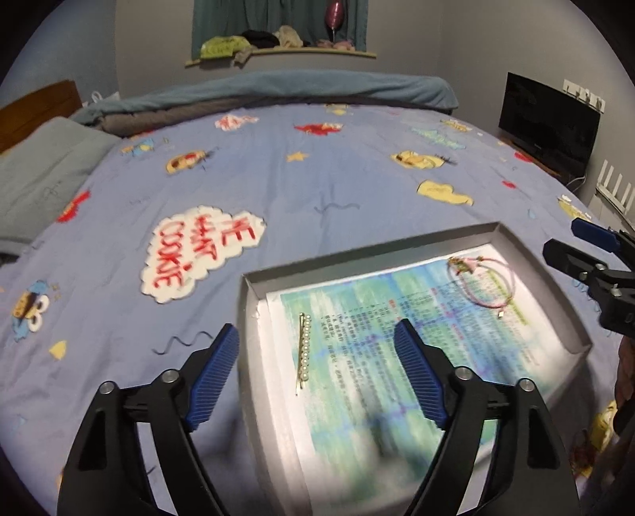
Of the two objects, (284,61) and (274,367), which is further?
(284,61)

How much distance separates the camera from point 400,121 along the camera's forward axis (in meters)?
0.68

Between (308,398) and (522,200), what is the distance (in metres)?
0.52

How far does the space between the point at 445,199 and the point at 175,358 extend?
0.40m

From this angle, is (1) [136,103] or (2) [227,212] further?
(1) [136,103]

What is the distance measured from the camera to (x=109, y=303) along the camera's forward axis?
0.19m

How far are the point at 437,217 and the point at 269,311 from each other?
246 mm

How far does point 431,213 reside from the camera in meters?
0.30

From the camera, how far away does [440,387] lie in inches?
2.61

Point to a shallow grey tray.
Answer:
(528, 254)

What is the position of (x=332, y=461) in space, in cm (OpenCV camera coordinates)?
(1.0, 12.8, 11.8)

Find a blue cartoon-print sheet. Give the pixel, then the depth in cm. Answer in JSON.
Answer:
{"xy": [278, 179], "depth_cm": 37.2}

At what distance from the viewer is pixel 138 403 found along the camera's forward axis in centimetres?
5.8

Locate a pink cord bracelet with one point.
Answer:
(482, 284)

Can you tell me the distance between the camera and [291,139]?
1.702ft

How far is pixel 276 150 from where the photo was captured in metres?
0.47

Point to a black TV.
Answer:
[548, 119]

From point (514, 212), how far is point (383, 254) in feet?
1.03

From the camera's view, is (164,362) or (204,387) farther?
(164,362)

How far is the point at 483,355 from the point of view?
16.2 centimetres

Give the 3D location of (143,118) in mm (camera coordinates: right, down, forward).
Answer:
(-699, -578, 667)
